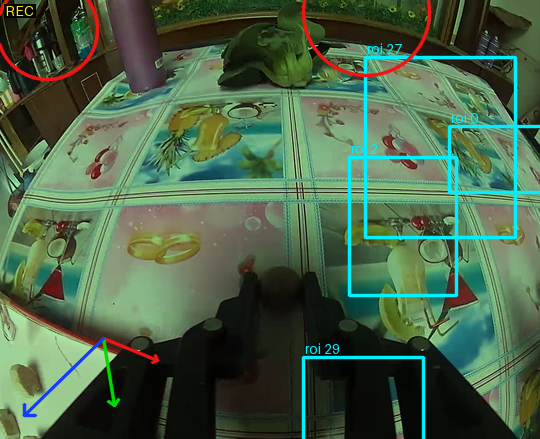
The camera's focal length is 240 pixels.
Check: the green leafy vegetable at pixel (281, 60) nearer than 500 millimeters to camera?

yes

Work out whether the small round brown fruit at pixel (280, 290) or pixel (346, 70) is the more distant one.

pixel (346, 70)

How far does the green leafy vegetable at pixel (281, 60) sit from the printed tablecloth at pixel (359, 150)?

approximately 132 millimeters

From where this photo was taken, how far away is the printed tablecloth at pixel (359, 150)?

approximately 187 millimeters

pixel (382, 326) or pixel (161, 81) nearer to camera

pixel (382, 326)

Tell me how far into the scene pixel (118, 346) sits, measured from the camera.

approximately 105 millimeters

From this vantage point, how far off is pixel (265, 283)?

approximately 121 millimeters

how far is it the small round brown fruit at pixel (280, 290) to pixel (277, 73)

approximately 231 millimeters

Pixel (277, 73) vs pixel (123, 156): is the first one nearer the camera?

no

